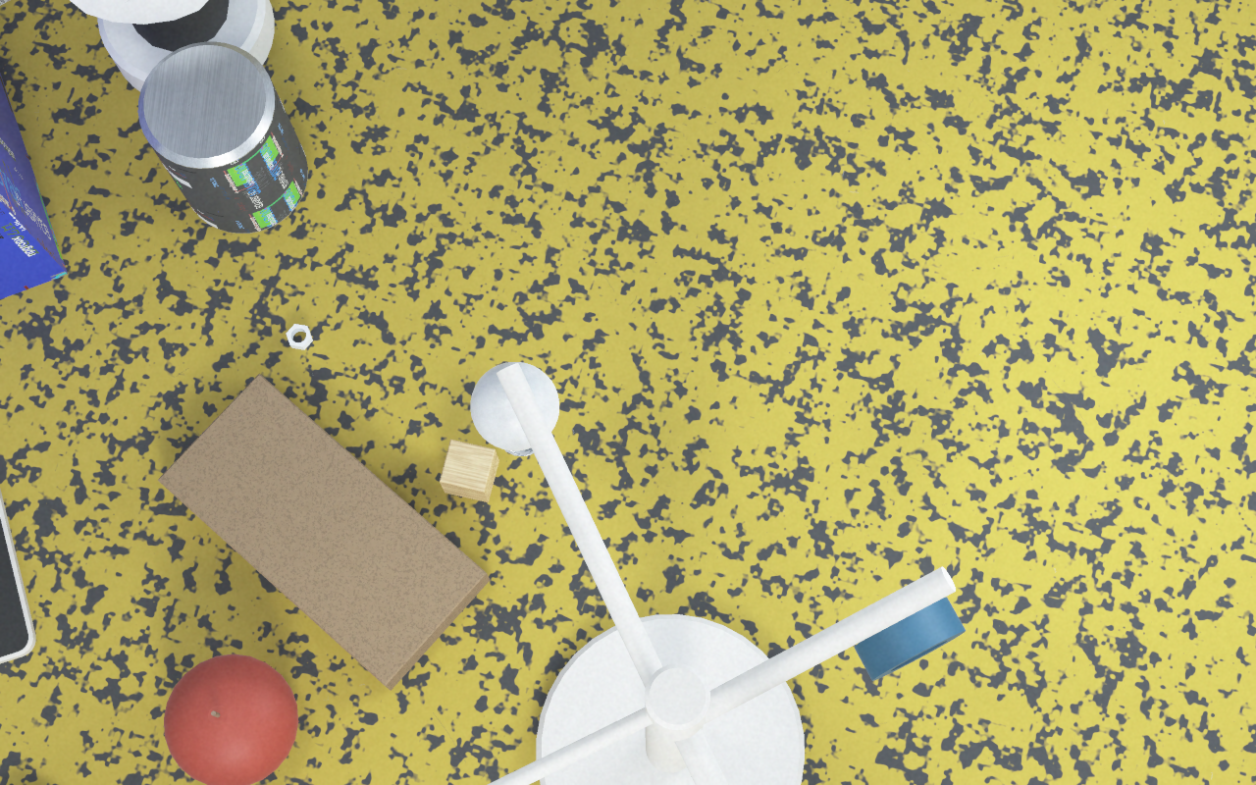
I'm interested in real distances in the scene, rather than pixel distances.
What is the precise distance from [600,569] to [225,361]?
0.33 metres

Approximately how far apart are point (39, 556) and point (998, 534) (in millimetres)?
540

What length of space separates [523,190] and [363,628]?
0.28 metres

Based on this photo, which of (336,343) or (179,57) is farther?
(336,343)

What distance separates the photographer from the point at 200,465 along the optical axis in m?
1.04

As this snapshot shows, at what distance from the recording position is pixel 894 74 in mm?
1123

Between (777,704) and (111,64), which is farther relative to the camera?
(111,64)

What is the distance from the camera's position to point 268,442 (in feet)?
3.42

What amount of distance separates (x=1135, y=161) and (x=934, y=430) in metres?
0.21

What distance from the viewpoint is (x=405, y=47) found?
3.710ft

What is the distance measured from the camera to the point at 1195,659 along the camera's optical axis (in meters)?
1.03

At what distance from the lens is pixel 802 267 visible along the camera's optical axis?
1.09 metres

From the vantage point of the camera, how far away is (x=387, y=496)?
1.03 meters

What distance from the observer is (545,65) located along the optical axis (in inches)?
44.35

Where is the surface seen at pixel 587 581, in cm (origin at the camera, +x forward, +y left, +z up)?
(104.4, 2.3, -10.6)

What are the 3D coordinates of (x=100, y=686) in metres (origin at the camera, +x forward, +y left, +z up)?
(1.032, 0.292, -0.163)
